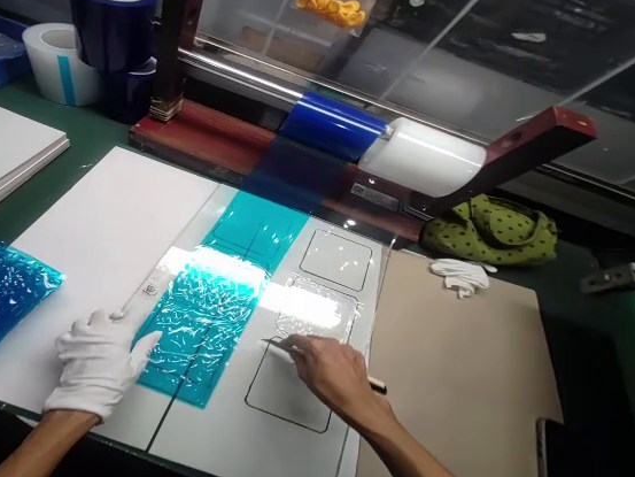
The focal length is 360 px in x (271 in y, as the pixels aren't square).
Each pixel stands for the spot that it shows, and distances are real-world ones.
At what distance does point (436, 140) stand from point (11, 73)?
2.507 feet

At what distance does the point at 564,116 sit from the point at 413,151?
165mm

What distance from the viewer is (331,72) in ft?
1.955

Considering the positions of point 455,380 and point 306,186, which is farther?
point 455,380

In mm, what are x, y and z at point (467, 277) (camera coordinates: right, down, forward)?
(259, 89, 741)

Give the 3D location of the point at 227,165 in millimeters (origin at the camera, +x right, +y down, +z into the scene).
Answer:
(-153, -167, 586)

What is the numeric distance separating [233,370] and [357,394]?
0.170 meters

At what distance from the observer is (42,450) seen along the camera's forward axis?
0.273 m

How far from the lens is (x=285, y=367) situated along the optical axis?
516 millimetres

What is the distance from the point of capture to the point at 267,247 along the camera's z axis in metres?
0.602

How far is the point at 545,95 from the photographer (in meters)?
0.595

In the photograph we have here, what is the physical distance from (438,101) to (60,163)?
640 millimetres

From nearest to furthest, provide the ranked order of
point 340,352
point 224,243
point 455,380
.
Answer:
point 340,352 < point 224,243 < point 455,380

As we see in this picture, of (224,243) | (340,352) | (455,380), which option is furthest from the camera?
(455,380)

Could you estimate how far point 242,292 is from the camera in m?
0.534

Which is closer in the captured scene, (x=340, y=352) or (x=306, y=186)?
(x=340, y=352)

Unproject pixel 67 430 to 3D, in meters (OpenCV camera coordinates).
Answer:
(-0.218, 0.225, 0.292)

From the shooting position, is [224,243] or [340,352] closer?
[340,352]

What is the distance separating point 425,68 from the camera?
21.92 inches

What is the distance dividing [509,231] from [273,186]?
1.618ft

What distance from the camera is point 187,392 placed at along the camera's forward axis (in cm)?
43.9

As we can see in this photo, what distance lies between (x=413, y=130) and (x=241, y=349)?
0.473 meters

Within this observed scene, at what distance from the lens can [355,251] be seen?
2.215 ft
